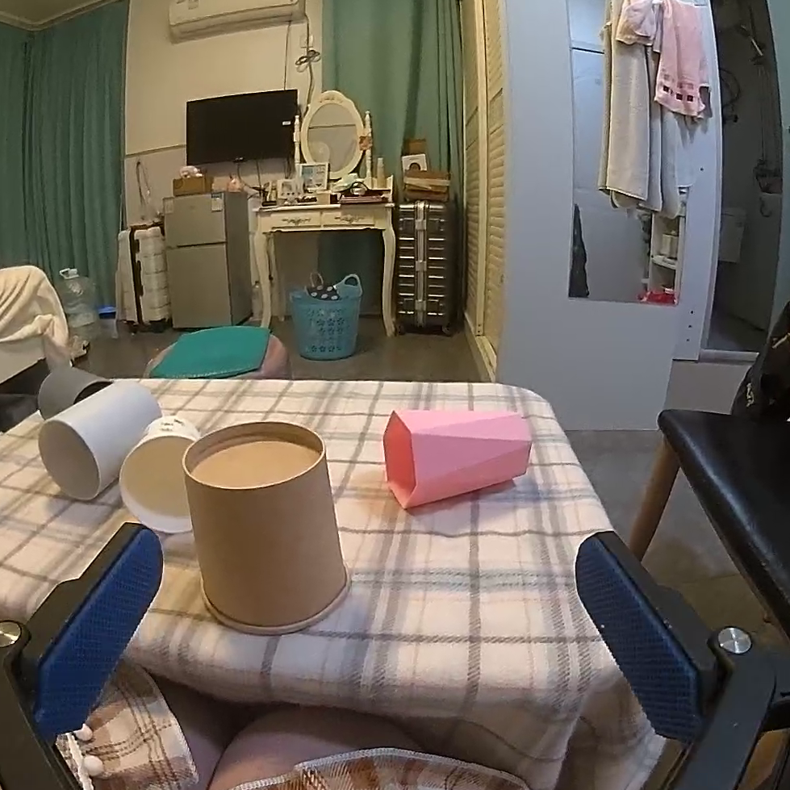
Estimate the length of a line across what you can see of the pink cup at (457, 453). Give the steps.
Physical size ≈ 6.2 cm
Edges: (456, 409), (458, 496)
Size in pixels = √((458 - 456)² + (496 - 409)²) = 87 px
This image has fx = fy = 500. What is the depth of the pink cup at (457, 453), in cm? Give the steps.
Distance = focal length × physical size / size in pixels = 500 × 6.2 / 87 = 35.6 cm
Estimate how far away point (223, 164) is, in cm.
282.2
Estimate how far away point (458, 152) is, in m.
2.665
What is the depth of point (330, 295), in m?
2.273
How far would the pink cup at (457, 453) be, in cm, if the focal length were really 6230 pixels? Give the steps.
Distance = focal length × physical size / size in pixels = 6230 × 6.2 / 87 = 444.0 cm
